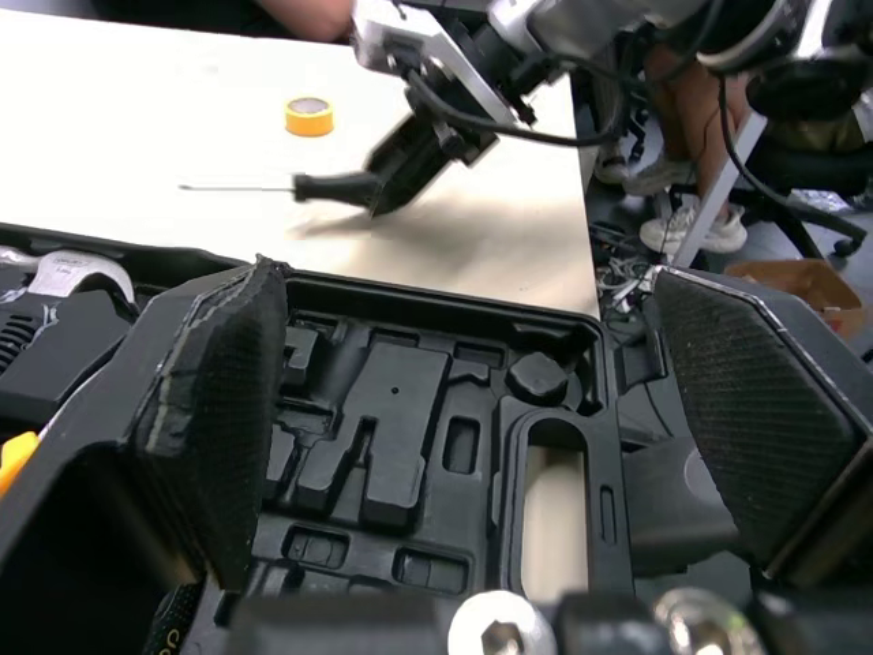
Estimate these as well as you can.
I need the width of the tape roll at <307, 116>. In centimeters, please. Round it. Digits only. 4
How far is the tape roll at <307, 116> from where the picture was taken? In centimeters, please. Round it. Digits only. 46
